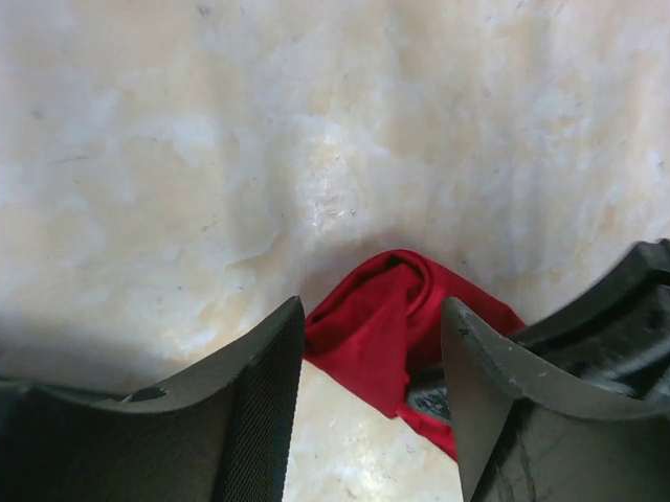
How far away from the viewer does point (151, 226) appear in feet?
0.559

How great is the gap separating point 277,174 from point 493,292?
0.137 m

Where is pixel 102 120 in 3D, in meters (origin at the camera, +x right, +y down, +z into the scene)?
(-0.077, -0.044, 0.157)

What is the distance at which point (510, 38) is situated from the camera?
21.2 cm

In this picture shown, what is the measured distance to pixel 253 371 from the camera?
0.288 ft

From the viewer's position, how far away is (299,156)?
185 millimetres

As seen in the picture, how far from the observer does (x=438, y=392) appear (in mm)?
199

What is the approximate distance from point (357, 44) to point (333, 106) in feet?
0.088

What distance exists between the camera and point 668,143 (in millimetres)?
277

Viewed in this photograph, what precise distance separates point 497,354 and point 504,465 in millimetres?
25

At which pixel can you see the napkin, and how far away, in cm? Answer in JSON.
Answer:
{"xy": [393, 294], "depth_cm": 18.9}

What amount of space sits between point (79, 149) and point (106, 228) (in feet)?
0.091

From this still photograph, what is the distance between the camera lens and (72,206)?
159mm

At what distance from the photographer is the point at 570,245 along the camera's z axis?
0.261 metres

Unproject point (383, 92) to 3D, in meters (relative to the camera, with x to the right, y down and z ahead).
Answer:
(0.021, -0.068, 0.193)

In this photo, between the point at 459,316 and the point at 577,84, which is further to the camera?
the point at 577,84

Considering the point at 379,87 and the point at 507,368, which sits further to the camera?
the point at 379,87

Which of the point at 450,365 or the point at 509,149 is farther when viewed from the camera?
the point at 509,149
